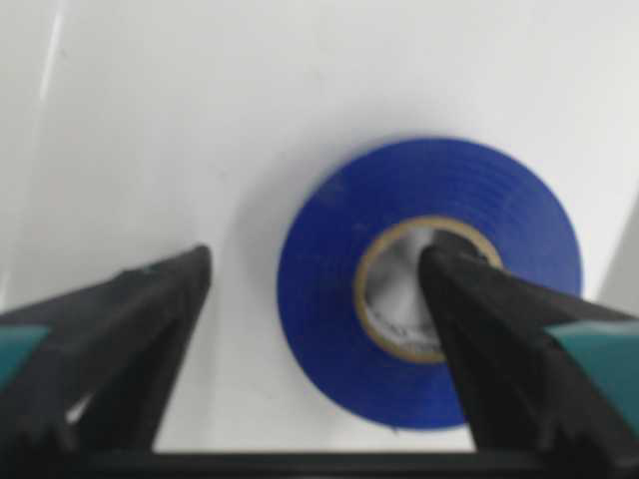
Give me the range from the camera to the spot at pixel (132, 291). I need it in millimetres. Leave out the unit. 123
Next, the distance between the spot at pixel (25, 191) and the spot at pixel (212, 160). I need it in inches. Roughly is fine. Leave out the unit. 2
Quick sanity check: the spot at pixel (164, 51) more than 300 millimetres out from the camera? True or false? False.
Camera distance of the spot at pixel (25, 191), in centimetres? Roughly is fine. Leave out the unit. 18
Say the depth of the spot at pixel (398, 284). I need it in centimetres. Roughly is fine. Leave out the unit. 16
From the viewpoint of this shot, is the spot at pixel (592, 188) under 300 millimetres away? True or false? True.
